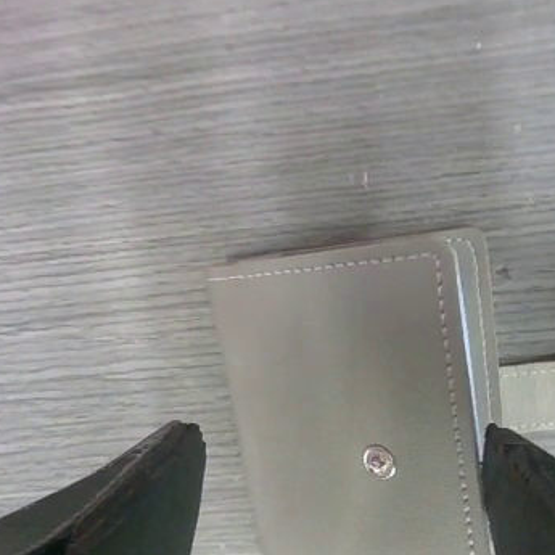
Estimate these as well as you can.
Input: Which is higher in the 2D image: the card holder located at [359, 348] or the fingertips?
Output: The card holder located at [359, 348]
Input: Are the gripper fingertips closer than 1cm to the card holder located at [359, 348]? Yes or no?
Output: No
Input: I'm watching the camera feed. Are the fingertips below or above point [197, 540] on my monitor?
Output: Above
